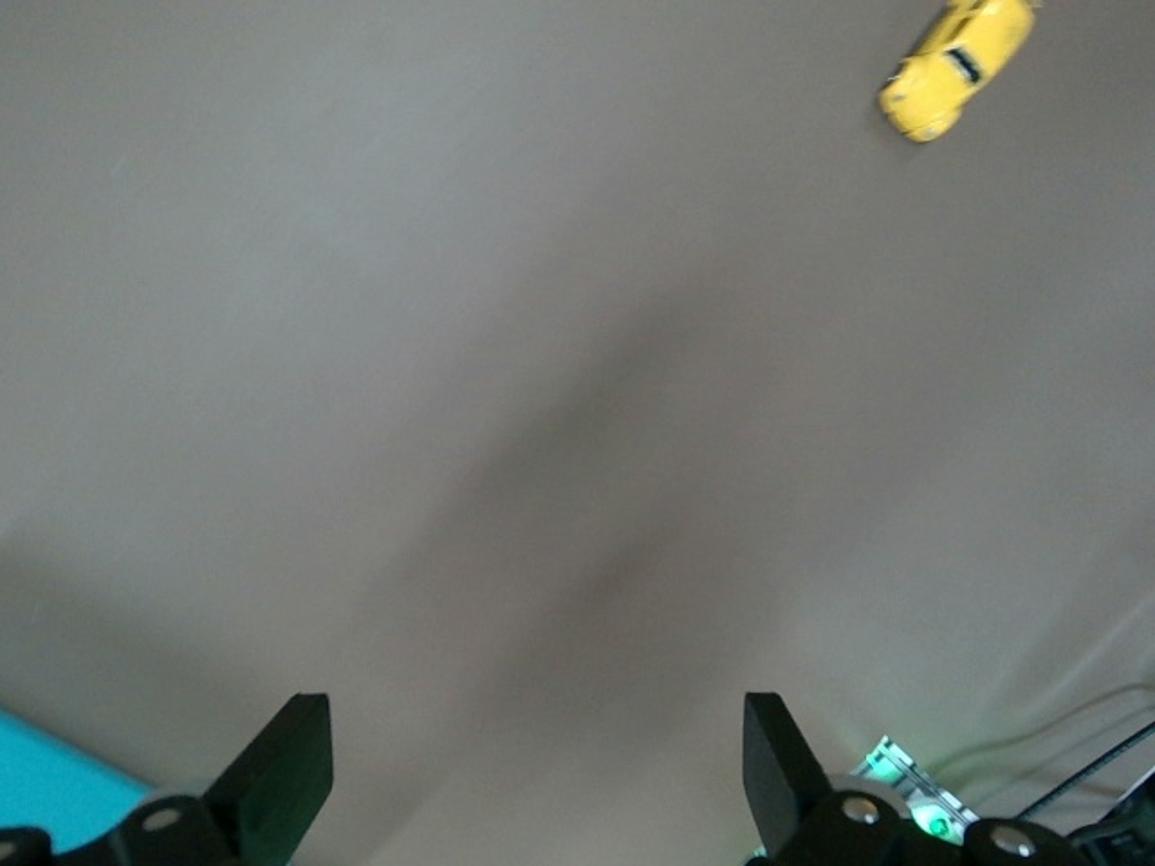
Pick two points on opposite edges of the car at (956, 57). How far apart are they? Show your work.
Real size ≈ 4.9 cm
Edges: (926, 33), (988, 83)
Apparent size = √((988 - 926)² + (83 - 33)²) = 80 px
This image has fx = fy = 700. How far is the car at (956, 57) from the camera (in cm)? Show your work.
Distance = focal length × real size / apparent size = 700 × 4.9 / 80 = 42.9 cm
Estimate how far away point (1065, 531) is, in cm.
56.9
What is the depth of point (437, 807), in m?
0.54
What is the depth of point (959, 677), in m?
0.59
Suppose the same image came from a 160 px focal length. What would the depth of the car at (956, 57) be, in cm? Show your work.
Distance = focal length × real size / apparent size = 160 × 4.9 / 80 = 9.8 cm
